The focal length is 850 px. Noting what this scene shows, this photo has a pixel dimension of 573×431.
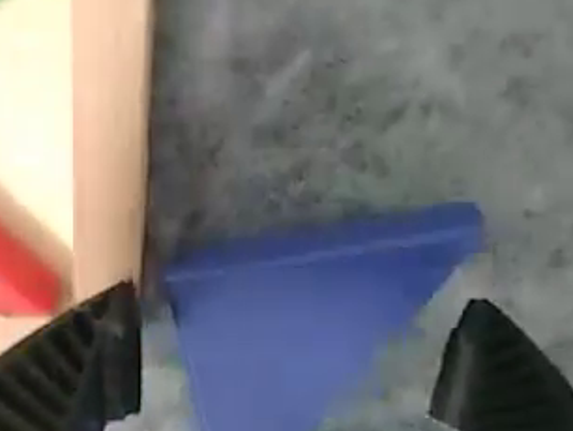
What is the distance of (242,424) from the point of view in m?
0.146

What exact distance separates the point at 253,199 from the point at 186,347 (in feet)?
0.087

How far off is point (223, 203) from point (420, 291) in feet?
0.110

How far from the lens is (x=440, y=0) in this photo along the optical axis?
4.85 inches

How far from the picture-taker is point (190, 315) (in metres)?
0.136

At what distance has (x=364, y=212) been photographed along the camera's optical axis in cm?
14.0

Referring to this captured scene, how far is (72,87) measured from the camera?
0.121m

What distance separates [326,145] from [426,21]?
0.93 inches

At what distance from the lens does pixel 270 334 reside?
138 millimetres

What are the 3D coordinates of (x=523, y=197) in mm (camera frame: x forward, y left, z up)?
(140, -37, 3)

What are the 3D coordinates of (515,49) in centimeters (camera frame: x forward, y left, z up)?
(12.8, -3.3, 2.4)

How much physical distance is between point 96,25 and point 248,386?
64 millimetres

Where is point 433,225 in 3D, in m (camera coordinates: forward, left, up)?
(0.134, -0.022, -0.001)

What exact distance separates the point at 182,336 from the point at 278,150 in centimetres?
3.4

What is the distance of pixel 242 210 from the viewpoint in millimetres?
138

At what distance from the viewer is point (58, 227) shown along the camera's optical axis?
0.133 metres

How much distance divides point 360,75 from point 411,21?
0.011m

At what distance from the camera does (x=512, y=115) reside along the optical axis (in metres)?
0.133
